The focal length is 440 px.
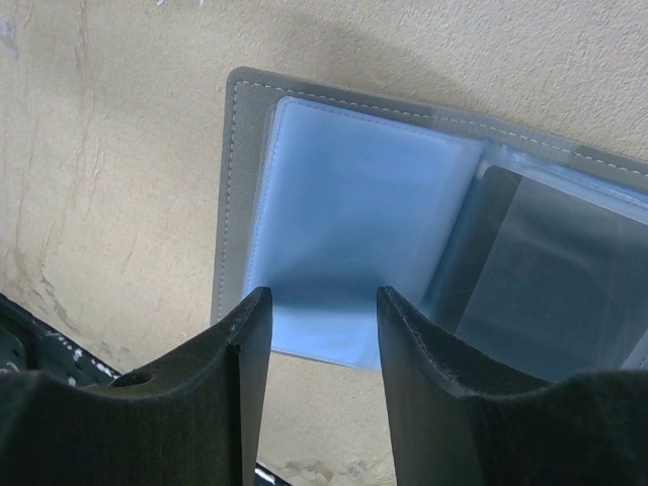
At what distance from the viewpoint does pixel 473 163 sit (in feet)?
0.435

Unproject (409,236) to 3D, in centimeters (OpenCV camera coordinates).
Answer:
(2.7, -0.2, 14.0)

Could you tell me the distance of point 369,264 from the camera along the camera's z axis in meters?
0.146

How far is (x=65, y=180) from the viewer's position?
228 mm

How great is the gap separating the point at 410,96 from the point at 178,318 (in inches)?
6.36

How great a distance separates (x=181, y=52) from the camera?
16.9 centimetres

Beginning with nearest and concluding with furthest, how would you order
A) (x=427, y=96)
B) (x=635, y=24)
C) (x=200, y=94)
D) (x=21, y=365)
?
(x=635, y=24)
(x=427, y=96)
(x=200, y=94)
(x=21, y=365)

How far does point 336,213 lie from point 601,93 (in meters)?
0.079

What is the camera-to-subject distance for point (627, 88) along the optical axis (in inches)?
4.45

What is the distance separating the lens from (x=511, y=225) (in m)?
0.138

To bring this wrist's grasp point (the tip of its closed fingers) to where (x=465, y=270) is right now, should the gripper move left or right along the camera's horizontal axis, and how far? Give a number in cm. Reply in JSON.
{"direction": "right", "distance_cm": 4.8}

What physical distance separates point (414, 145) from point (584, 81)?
0.047m

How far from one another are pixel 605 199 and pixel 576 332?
45mm

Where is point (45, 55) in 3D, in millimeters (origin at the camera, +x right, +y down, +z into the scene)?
(-128, -86, 202)

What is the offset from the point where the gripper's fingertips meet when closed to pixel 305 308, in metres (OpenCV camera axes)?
(-0.006, 0.005, 0.006)

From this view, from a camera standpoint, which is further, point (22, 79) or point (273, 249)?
point (22, 79)

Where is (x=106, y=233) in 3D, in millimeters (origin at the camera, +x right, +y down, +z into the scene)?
(-113, -5, 229)

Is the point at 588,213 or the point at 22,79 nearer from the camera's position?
the point at 588,213

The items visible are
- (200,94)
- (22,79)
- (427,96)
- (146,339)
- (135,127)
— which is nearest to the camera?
(427,96)

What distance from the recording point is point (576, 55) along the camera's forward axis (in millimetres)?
115

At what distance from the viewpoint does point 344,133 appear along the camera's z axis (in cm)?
12.4

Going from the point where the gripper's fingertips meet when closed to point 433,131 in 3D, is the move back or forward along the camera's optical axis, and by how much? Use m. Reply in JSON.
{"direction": "back", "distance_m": 0.024}

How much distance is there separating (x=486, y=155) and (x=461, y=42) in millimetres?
34

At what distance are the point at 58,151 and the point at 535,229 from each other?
0.222 meters

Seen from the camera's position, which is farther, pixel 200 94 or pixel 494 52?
pixel 200 94

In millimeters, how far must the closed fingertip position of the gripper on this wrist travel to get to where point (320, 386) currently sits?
71

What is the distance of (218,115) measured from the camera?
0.172 meters
